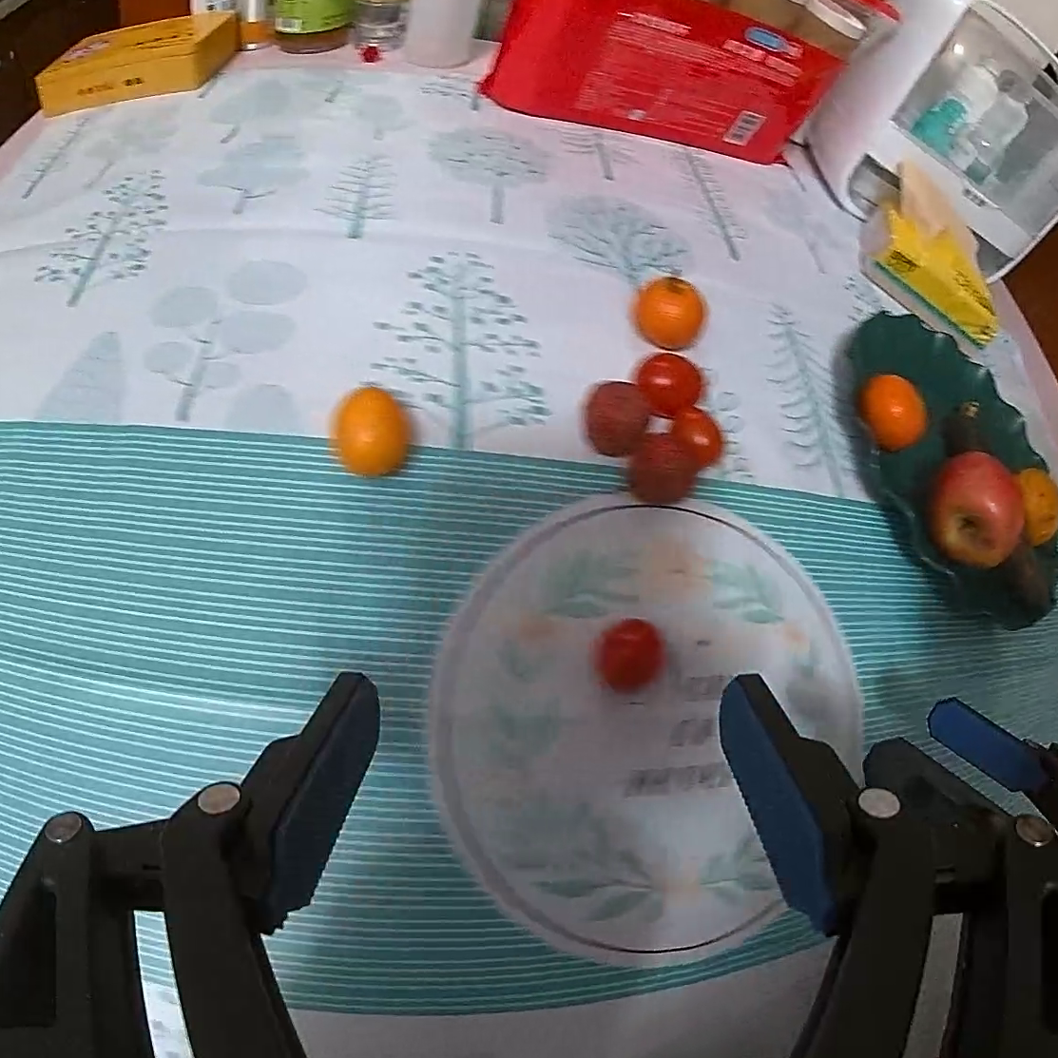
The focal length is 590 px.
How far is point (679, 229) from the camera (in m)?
0.356
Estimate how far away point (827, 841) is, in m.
0.066
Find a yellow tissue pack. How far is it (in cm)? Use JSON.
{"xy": [932, 268], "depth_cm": 36.8}
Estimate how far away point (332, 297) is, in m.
0.262
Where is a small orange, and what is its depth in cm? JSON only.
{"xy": [373, 431], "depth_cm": 21.2}
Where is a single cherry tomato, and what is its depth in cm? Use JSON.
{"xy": [630, 654], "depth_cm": 21.1}
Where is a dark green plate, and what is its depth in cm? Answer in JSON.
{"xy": [877, 355], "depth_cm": 33.8}
